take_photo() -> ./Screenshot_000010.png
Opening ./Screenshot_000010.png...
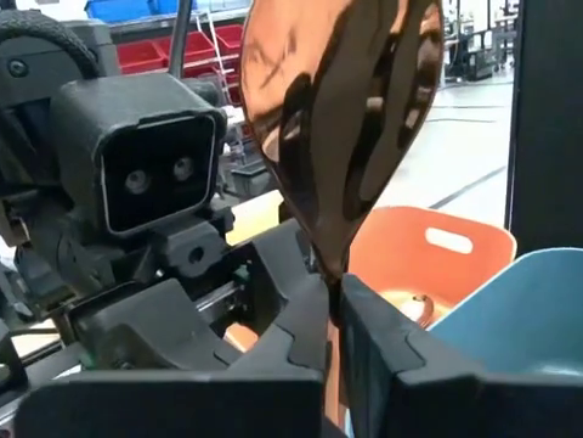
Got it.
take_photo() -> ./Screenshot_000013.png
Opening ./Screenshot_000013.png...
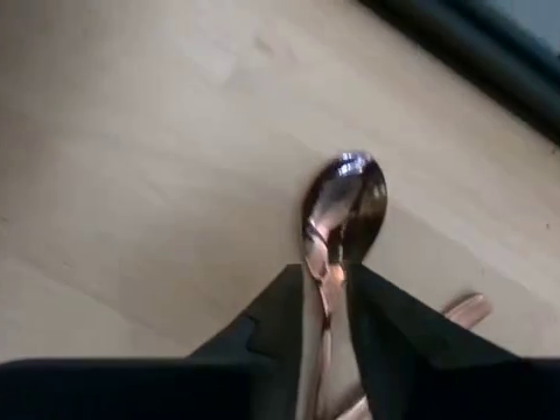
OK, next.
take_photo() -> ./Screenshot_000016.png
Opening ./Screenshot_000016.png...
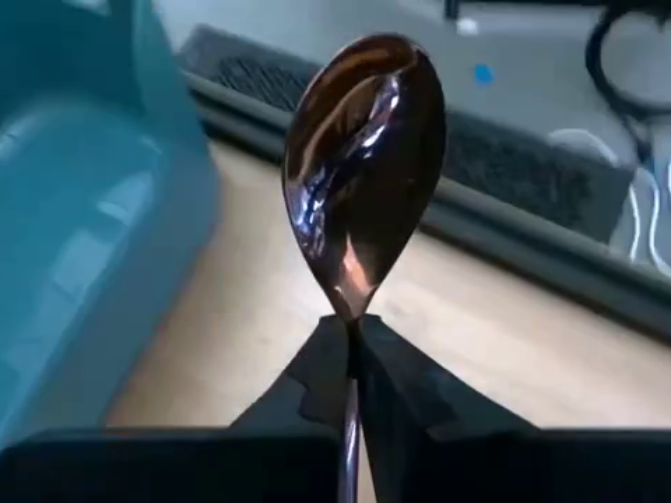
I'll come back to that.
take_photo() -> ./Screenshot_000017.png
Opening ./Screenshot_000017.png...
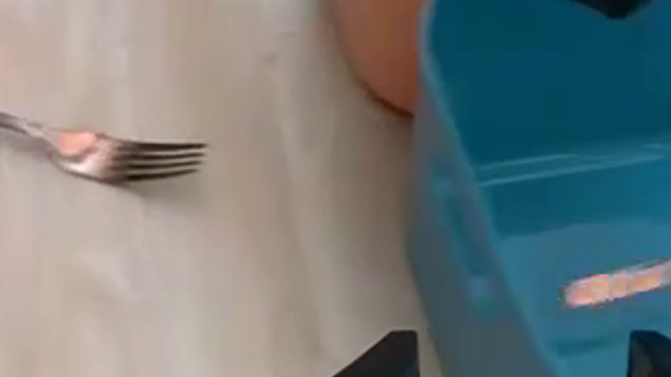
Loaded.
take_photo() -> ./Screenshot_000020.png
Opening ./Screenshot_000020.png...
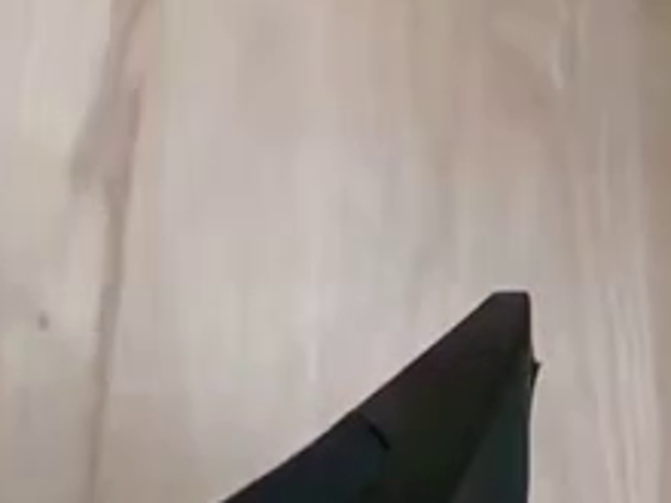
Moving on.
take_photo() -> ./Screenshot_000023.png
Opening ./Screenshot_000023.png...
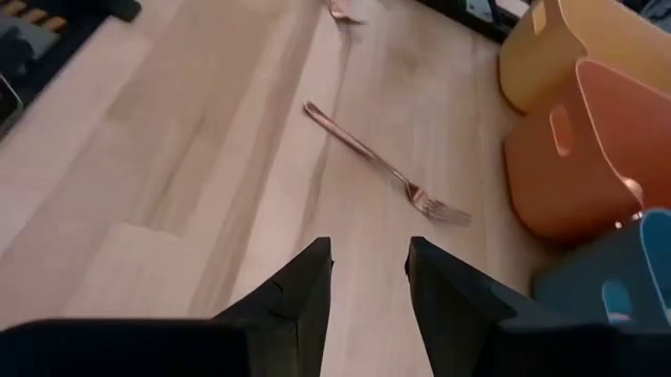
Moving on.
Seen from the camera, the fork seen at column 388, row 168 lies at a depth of 0.349 metres.
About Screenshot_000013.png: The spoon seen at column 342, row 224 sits 0.149 metres from the camera.
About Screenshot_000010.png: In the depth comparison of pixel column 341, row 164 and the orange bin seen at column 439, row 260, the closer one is pixel column 341, row 164.
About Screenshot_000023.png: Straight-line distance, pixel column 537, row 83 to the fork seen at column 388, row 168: 0.256 metres.
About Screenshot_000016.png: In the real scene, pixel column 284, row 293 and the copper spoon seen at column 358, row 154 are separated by 0.129 metres, point to point.
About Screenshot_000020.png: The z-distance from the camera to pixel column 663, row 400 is 0.265 metres.
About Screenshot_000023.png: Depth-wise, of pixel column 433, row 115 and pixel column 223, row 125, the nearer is pixel column 223, row 125.
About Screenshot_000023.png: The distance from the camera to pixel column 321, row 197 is 0.307 metres.
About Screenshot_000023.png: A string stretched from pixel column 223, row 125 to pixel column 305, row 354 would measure 0.270 metres.
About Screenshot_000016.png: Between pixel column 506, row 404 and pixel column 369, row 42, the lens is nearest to pixel column 369, row 42.
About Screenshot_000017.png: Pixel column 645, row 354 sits 0.090 metres from the camera.
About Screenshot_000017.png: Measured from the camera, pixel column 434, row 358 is 0.289 metres away.
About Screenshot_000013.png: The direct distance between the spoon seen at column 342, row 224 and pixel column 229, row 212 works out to 0.045 metres.
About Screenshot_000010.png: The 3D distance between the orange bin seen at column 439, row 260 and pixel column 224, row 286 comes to 0.365 metres.
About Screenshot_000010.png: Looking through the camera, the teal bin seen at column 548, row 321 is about 0.350 metres away.
